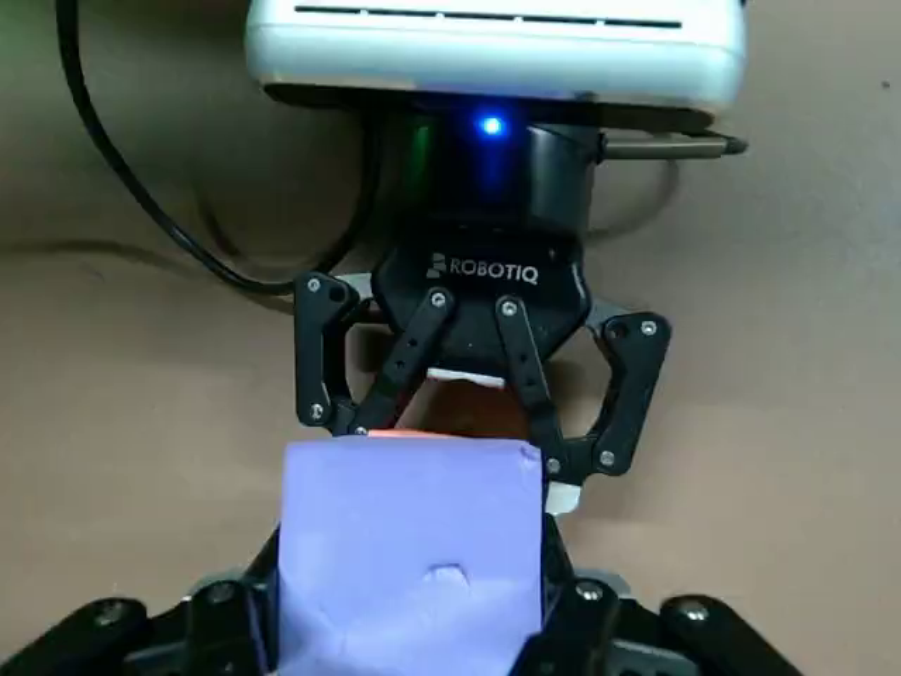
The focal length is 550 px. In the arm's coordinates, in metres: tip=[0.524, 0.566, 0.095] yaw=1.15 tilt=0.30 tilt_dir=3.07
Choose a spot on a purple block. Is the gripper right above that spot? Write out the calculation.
Purple block: pixel (411, 541)
Going straight down, the gripper lands at: (422, 531)
Error right in the image ≈ 0.004 m
Error up in the image ≈ 0.004 m
Image right, in the arm's axes = (cos(yaw), sin(yaw)) = (cos(1.15), sin(1.15)) = (0.408, 0.913)
Image up, in the arm's axes = (-sin(yaw), cos(yaw)) = (-0.913, 0.408)
Move = error right × image right + error up × image up = 0.004 × (0.408, 0.913) + 0.004 × (-0.913, 0.408) = (-0.002, 0.005) m
Target = tip + move = (0.524, 0.566) + (-0.002, 0.005) = (0.522, 0.571) m
Length of the move = √((-0.002)² + 0.005²) = 0.005 m
Lined up (within 0.02 m)? 0.005 < 0.02, so yes
